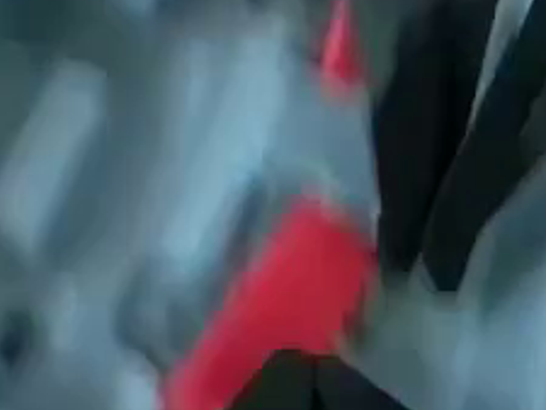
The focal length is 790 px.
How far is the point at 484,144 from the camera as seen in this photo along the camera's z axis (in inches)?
4.80

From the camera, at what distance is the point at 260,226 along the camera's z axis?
0.132m

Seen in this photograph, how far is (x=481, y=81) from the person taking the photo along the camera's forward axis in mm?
126

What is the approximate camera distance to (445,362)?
14.2cm

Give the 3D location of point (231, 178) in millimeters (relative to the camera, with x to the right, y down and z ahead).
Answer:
(-7, -4, 134)

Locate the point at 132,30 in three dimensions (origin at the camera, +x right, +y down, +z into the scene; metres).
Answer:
(-0.026, -0.032, 0.145)

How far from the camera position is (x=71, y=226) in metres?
0.127

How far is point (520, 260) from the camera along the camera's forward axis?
0.506 feet

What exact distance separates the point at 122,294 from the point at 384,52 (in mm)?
55

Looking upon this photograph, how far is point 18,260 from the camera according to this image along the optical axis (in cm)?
12.1

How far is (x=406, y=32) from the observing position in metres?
0.116

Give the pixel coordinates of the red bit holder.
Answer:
[260,326]

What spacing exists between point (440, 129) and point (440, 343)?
0.134 feet

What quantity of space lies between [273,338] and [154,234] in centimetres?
2.6
